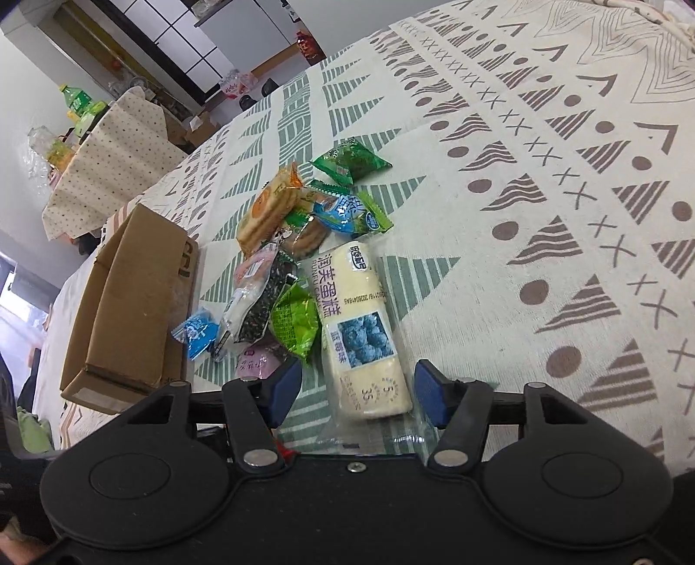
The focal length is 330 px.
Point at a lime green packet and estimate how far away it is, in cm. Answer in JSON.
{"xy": [293, 321], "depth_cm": 19.3}
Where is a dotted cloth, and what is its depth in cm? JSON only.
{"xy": [108, 170], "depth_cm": 70.5}
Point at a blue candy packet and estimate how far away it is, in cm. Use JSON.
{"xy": [198, 330], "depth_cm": 25.2}
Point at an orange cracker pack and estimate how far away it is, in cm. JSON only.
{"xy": [269, 208], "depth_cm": 26.3}
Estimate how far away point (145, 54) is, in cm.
202.5
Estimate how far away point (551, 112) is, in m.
0.204
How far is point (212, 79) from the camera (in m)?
2.530
